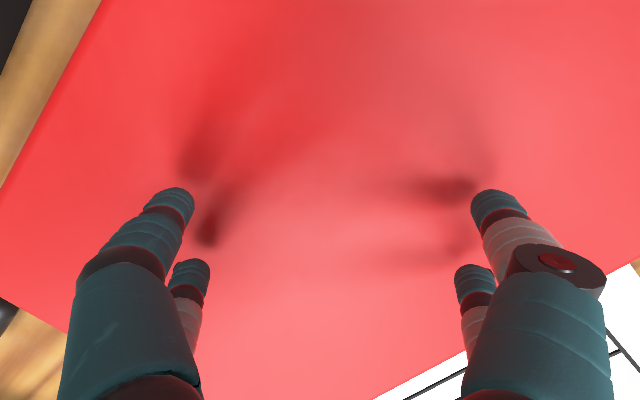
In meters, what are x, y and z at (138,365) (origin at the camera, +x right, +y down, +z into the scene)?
(-0.028, 0.025, 0.043)

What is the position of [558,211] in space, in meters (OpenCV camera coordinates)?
(0.113, 0.005, 0.133)

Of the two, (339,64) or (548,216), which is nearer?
(339,64)

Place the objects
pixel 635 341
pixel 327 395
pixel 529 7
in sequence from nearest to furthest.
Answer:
pixel 529 7
pixel 327 395
pixel 635 341

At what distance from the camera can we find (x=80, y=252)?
6.12 inches

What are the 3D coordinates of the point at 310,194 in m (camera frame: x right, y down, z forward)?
(-0.005, -0.003, 0.135)

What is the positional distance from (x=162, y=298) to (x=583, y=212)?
0.17 metres

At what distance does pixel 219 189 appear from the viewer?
0.14 m

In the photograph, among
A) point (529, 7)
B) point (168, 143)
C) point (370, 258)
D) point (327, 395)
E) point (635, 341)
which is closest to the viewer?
point (529, 7)

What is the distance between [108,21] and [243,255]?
0.379 feet

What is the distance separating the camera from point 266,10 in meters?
0.10

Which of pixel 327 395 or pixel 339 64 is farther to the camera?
pixel 327 395

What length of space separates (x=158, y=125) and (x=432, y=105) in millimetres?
119

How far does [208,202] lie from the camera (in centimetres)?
13.9

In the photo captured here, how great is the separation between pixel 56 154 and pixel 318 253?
0.13m

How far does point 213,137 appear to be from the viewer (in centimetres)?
12.6

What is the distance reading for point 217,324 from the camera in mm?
174

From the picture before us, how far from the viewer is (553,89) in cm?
11.2

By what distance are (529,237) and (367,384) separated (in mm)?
163

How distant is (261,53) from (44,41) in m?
0.21

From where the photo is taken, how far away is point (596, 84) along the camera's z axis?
4.35 inches

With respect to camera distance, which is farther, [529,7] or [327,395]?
[327,395]

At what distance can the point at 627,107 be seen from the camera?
0.11m
